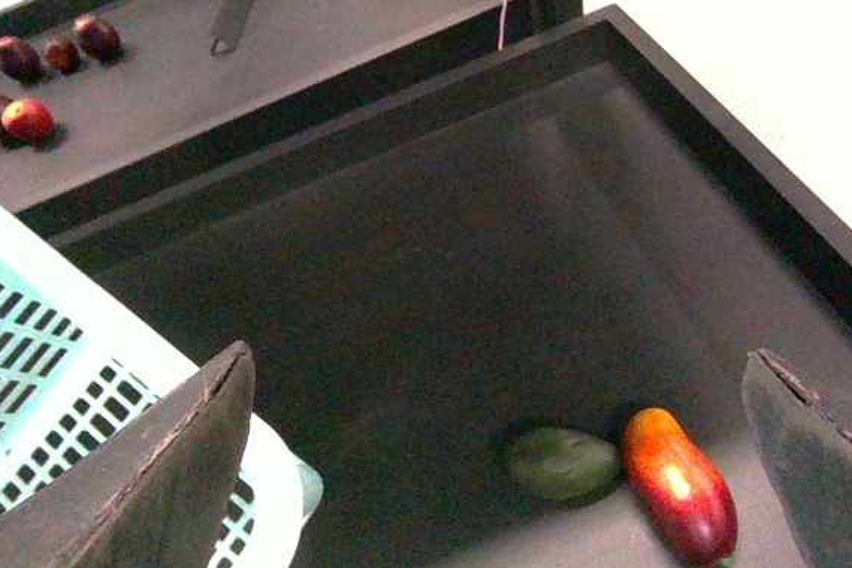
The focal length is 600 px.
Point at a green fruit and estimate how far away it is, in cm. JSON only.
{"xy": [564, 462], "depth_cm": 49.7}
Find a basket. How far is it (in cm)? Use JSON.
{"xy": [45, 362], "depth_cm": 41.2}
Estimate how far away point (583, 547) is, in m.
0.491
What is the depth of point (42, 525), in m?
0.061
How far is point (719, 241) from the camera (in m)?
0.641
